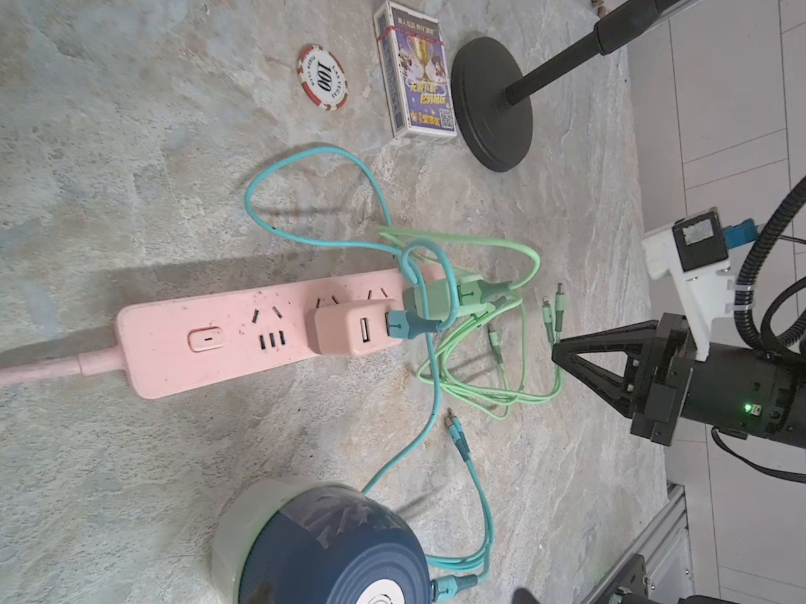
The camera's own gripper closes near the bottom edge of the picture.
Prompt: side-to-side offset of the red-and-white chip at pixel <321, 73> from fingertips
Roughly is fine.
Response: It comes to 5 cm to the left.

Prompt: How much do I need to move up or down, in my own frame, to center the gripper on the red-and-white chip at pixel <321, 73>? Roughly is fine.
Response: 12 cm up relative to the gripper axis.

Prompt: Tell me whether the jaws would still fall short of the red-and-white chip at pixel <321, 73> once pushed 50 cm along their axis.
Response: Nope.

